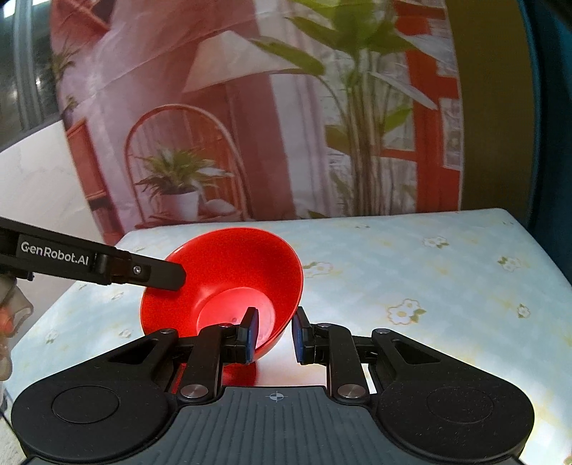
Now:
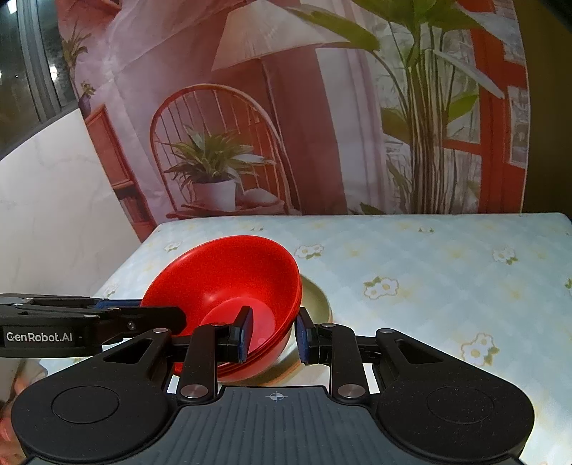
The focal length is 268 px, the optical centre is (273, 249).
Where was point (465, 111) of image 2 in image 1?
[399, 123]
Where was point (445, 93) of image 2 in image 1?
[381, 108]
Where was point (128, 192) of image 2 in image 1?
[100, 204]
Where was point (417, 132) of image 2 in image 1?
[356, 144]
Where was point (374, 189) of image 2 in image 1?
[319, 197]
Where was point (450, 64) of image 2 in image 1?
[386, 83]
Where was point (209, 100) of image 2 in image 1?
[178, 119]
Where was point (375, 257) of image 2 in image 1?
[313, 248]
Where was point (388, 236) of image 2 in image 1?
[327, 232]
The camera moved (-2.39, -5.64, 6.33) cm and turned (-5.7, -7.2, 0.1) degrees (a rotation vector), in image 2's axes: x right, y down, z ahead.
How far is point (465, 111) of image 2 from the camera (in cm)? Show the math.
In image 1: (399, 123)
Lens distortion: too large to triangulate
Depth by eye ≈ 31.8 cm
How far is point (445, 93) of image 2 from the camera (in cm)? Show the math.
In image 1: (381, 108)
Lens distortion: too large to triangulate
Depth by eye ≈ 31.8 cm
